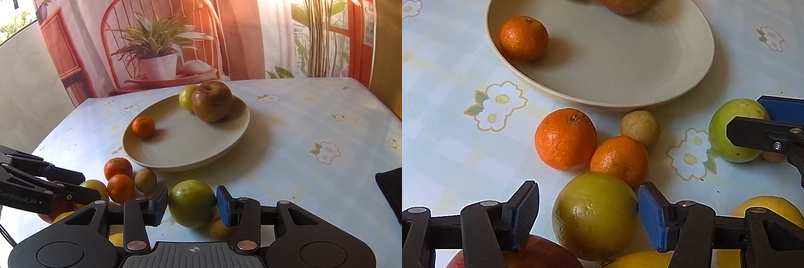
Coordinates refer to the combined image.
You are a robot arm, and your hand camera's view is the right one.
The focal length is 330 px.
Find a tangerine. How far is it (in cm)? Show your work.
Location: (523, 37)
Edge pixels: (498, 36), (549, 40)
Size in pixels = √((549 - 498)² + (40 - 36)²) = 51 px
Actual size ≈ 3.9 cm
Depth = focal length · actual size / size in pixels = 330 · 3.9 / 51 = 25.2 cm
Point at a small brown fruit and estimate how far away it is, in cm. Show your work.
Location: (640, 127)
Edge pixels: (624, 116), (659, 136)
Size in pixels = √((659 - 624)² + (136 - 116)²) = 40 px
Actual size ≈ 2.7 cm
Depth = focal length · actual size / size in pixels = 330 · 2.7 / 40 = 22.3 cm
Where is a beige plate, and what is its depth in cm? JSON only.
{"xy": [615, 53], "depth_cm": 27.5}
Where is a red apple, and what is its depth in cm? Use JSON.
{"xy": [532, 262], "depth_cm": 12.3}
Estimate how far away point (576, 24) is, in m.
0.29
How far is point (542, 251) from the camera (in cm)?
13.0
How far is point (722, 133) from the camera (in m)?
0.21
